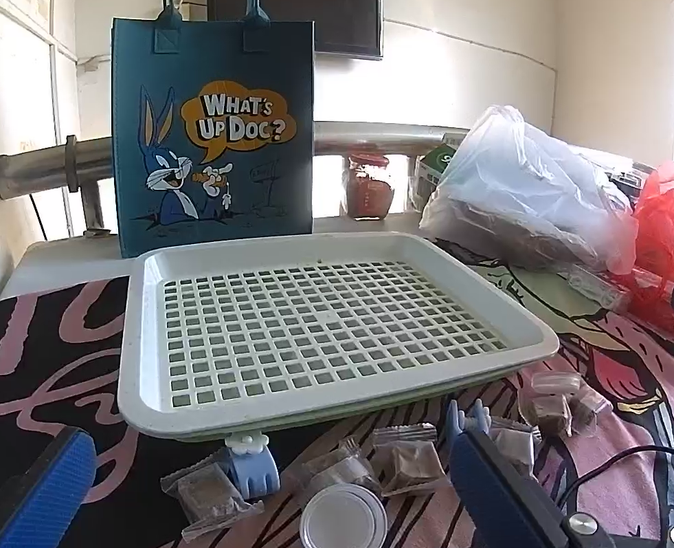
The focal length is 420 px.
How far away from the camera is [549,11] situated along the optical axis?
2027mm

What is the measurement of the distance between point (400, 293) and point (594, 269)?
0.285m

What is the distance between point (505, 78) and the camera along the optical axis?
81.96 inches

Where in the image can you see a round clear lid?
[344,525]

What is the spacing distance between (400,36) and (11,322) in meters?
1.927

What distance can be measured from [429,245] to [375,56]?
146.2 centimetres

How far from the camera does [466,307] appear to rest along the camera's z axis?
0.389 meters

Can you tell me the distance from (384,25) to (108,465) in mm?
1957

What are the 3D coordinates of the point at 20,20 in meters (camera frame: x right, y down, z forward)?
(-0.502, -0.451, 0.465)

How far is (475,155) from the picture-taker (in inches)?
21.91

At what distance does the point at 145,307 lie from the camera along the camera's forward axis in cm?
30.0

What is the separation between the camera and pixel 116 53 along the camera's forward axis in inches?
14.84

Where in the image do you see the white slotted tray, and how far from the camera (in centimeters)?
(337, 322), 34.6 centimeters

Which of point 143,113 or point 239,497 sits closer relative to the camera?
point 239,497

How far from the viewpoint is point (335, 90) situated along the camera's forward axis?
1702mm

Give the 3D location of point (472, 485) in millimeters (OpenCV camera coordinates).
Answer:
(36, 51, 93)

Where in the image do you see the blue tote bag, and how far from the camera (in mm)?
(214, 123), 482 mm

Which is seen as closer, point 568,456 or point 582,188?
point 568,456

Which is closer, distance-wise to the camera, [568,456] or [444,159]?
[568,456]

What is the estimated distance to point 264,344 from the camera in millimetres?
305
